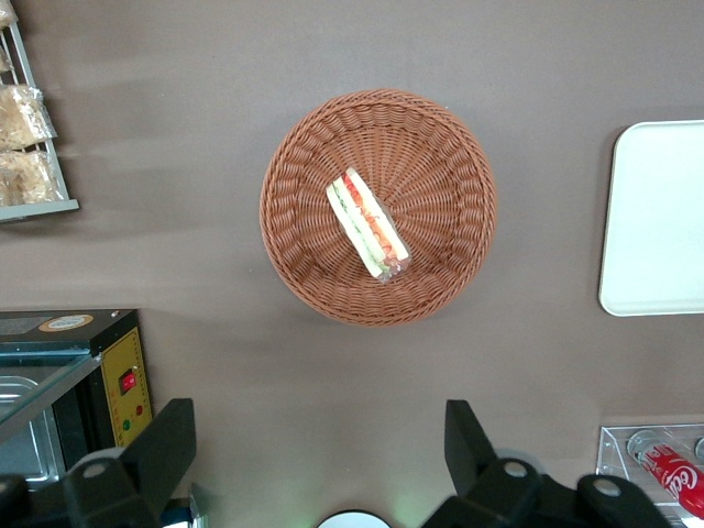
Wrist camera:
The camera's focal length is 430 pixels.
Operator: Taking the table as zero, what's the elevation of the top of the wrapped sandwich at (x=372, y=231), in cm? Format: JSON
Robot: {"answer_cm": 12.7}
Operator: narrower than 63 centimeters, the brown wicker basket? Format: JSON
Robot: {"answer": true}
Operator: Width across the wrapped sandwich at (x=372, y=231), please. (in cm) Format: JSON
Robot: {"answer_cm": 5.2}
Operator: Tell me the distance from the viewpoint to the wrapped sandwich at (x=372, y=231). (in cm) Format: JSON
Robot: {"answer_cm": 48.9}
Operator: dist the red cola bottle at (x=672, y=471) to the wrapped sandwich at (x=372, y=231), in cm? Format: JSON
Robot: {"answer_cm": 55.4}
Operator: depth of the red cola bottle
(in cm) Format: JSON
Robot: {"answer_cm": 60.3}
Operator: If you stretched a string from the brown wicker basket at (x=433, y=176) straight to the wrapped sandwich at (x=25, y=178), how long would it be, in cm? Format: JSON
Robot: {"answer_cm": 52.4}
